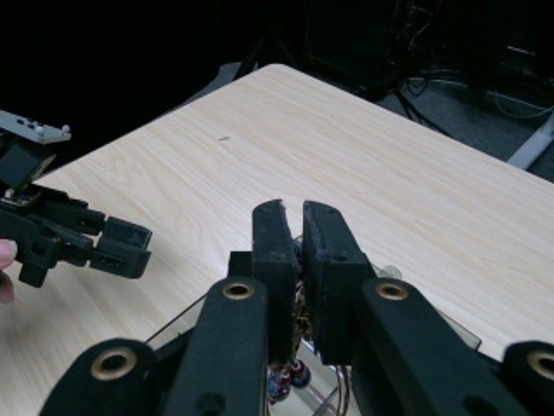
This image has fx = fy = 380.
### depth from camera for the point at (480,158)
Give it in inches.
19.6 inches

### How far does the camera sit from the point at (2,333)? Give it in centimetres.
32.8 centimetres

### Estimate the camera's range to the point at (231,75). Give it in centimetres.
165.1 centimetres

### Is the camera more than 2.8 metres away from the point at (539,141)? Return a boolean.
false

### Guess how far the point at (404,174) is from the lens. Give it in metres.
0.476 metres

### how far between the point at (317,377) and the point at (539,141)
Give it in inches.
61.7 inches

